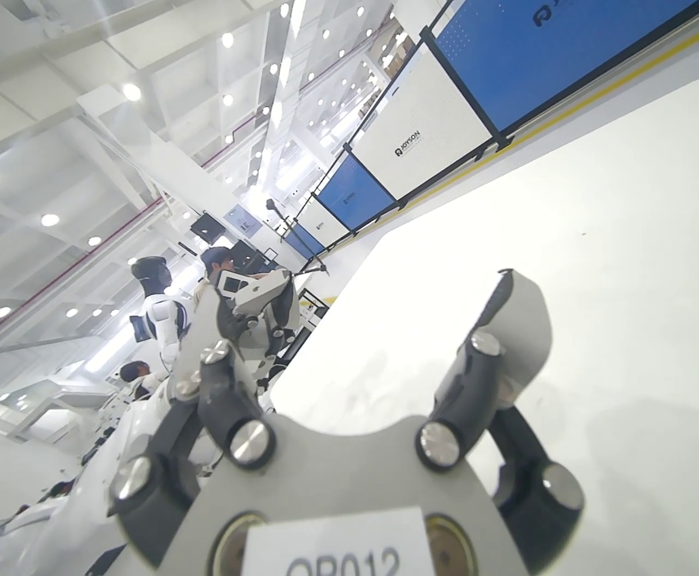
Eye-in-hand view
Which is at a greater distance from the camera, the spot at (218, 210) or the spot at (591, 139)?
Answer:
The spot at (218, 210), by depth.
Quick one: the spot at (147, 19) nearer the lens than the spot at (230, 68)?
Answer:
Yes.
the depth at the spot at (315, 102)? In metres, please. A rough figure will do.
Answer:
Maybe 7.3 meters.
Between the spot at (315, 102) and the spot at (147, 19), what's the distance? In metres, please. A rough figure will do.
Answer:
Estimated: 3.9 meters.
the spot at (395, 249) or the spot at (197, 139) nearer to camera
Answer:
The closer one is the spot at (395, 249).
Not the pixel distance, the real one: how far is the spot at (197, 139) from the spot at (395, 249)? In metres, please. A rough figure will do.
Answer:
Straight line: 8.0 meters.
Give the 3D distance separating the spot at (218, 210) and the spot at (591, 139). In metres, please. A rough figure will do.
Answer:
Roughly 5.6 meters in a straight line.
